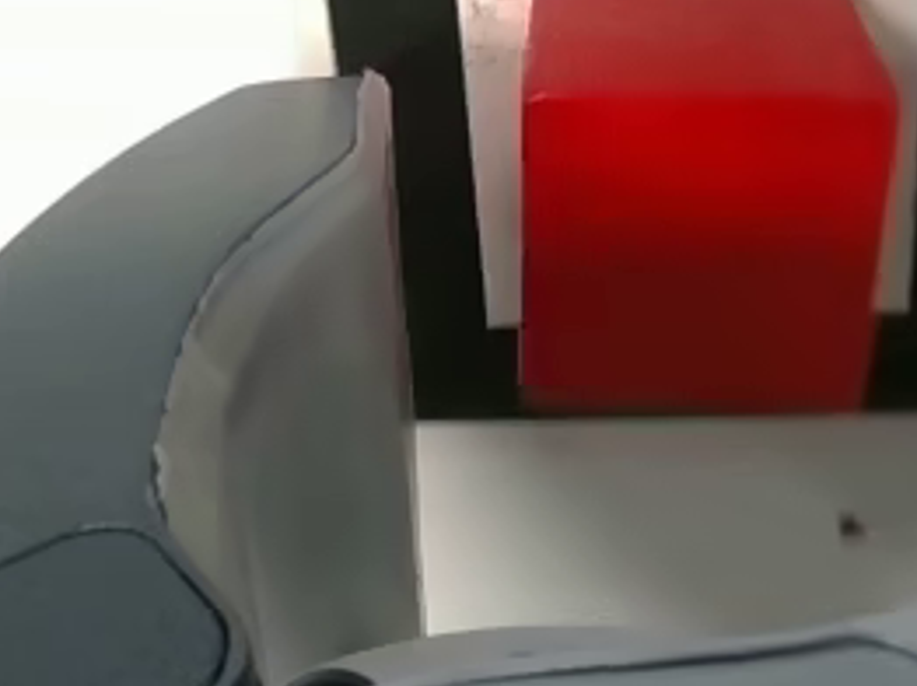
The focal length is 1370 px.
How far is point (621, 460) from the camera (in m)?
0.216
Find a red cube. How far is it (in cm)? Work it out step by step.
Pixel: (708, 113)
Opposite edges: (523, 196), (887, 196)
Span in pixels = 887 - 523 = 364 px
Real span ≈ 3.9 cm
Depth = focal length · real span / span in pixels = 1370 · 3.9 / 364 = 14.7 cm
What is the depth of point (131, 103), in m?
0.199
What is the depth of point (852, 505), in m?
0.214
